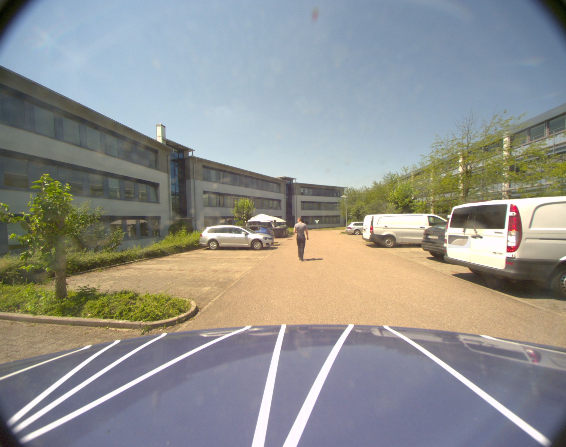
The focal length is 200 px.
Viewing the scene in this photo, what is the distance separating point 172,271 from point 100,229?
3.96 m

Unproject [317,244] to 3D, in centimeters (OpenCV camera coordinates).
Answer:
(242, 138, 1446)

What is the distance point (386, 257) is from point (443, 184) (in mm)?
12335

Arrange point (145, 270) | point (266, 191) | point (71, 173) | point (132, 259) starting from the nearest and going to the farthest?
point (145, 270) → point (132, 259) → point (71, 173) → point (266, 191)

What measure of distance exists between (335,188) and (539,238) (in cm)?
4640

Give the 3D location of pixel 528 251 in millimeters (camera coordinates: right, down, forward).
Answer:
(4295, 454, 3489)

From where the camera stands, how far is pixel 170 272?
7.04 metres

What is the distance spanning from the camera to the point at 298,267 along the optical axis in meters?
7.45

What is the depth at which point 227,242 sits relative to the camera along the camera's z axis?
38.3 ft

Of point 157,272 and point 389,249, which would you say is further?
point 389,249

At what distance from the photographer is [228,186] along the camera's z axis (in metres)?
27.9

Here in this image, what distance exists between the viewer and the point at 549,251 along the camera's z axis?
344 centimetres

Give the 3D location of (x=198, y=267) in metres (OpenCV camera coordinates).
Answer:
(-3.46, 1.67, 8.00)

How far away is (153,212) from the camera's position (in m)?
18.6

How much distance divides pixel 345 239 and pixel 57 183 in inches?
794

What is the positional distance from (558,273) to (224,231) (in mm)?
13006

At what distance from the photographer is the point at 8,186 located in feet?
33.0

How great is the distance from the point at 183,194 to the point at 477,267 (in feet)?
84.2

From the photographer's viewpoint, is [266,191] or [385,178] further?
[266,191]

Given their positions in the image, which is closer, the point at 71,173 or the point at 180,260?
the point at 180,260

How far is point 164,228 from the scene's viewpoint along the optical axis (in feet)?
65.5

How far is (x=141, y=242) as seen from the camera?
17.3 metres

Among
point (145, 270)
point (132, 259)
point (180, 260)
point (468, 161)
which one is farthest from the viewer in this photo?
point (468, 161)
